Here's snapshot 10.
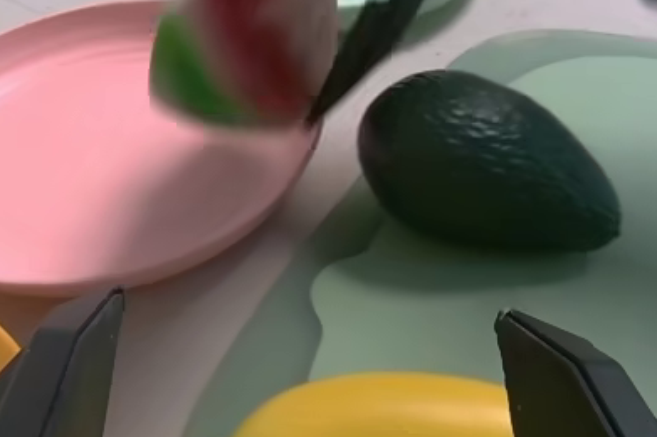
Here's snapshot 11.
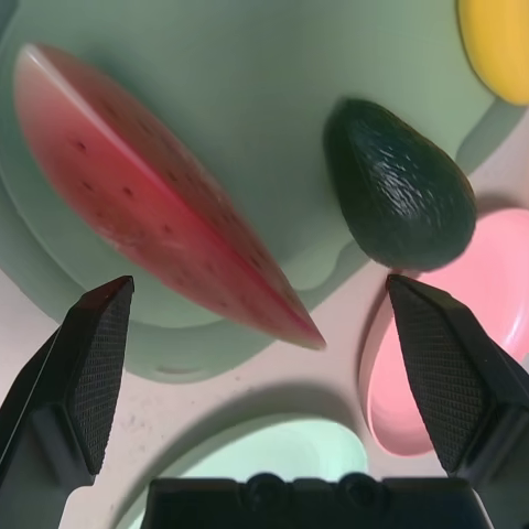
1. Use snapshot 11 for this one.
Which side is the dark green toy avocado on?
right
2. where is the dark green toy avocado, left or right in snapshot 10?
right
